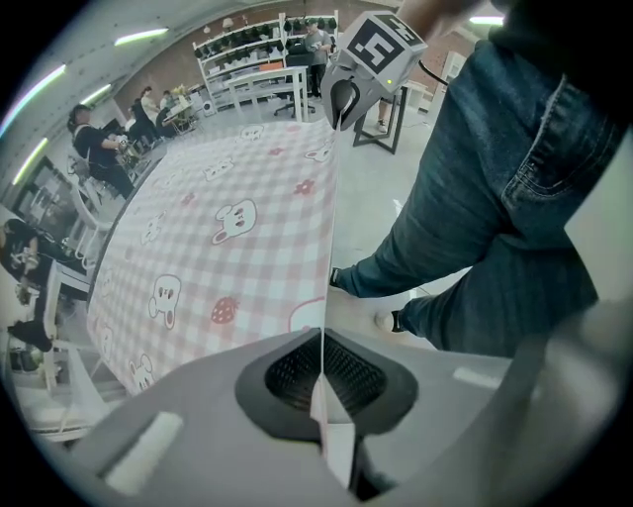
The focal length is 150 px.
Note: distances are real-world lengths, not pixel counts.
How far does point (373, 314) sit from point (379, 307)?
60 millimetres

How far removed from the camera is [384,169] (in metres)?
1.408

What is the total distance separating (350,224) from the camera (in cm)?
109.7

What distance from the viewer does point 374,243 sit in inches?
40.92

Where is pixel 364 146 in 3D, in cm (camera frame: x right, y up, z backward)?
(54.5, 135.2, -159.8)

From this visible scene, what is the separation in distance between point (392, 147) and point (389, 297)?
1.768 metres

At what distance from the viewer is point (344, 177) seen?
132.1cm

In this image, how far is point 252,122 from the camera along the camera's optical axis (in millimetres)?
2148

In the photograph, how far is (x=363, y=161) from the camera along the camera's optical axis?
1.445 meters

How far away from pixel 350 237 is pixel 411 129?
2.840 meters

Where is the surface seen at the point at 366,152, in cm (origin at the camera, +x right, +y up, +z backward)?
(54.2, 121.6, -154.1)

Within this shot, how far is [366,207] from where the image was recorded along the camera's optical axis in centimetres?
117.5

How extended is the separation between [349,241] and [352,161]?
0.988 m

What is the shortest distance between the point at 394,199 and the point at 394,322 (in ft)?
3.371

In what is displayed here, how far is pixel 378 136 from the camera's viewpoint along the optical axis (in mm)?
1623

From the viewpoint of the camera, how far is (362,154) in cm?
150.5

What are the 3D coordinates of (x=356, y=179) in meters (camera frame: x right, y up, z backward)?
(0.339, 0.707, -1.315)

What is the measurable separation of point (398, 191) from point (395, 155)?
2.292 feet
